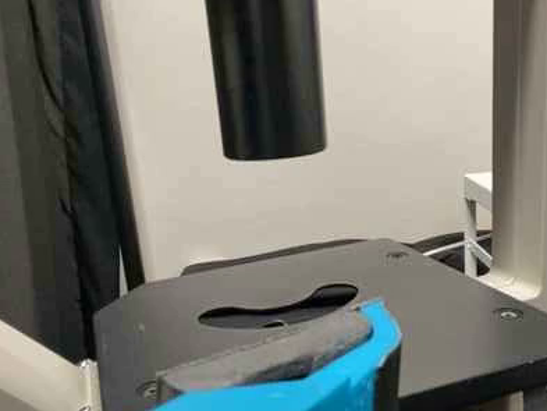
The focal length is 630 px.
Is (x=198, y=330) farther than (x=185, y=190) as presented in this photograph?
No

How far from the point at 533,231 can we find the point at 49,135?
78.4cm

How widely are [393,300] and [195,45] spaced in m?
0.818

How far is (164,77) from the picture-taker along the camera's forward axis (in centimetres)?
104.3

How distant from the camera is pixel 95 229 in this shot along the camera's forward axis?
105.2cm

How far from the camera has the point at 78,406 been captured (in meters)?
0.262

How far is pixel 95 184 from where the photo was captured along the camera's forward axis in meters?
1.033

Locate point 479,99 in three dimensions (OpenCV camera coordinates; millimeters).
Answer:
(347, -178, 1057)

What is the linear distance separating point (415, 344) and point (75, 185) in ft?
2.842

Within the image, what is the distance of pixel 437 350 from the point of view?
242 mm

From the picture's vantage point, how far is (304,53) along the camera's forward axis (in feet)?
0.810

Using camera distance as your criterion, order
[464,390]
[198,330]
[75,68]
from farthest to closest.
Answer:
[75,68], [198,330], [464,390]

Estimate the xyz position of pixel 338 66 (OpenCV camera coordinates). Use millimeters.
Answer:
(108, -228, 1042)

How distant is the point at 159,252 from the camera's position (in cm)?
112.0

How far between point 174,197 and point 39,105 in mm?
276

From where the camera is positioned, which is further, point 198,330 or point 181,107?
point 181,107

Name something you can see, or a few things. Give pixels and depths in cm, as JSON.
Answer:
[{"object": "beige microscope", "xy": [536, 119], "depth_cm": 29.6}]

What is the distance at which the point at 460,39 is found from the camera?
1.034 meters
